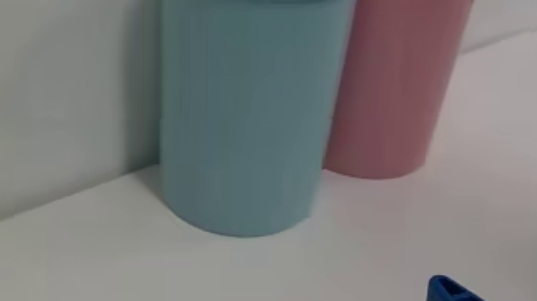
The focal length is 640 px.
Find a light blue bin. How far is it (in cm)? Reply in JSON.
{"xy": [252, 57], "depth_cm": 46.1}
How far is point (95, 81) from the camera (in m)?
0.560
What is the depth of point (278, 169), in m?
0.519
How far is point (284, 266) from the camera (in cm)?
51.9
